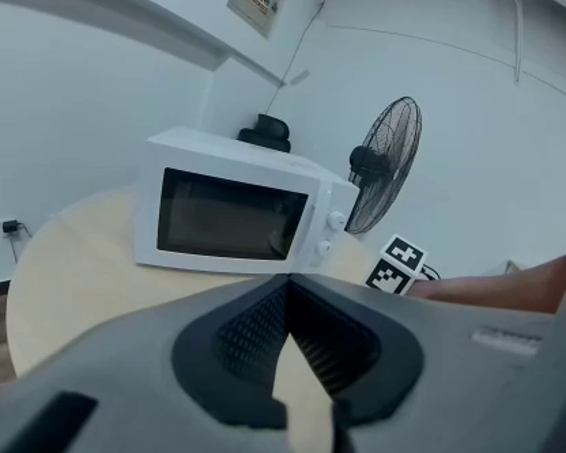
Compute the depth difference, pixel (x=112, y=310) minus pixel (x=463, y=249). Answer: around -102.5 centimeters
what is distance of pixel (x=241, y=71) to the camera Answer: around 112.3 centimeters
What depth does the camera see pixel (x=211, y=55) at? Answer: around 95.6 centimeters
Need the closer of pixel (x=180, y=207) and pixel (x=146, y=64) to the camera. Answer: pixel (x=180, y=207)
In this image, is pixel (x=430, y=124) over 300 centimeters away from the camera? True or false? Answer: false
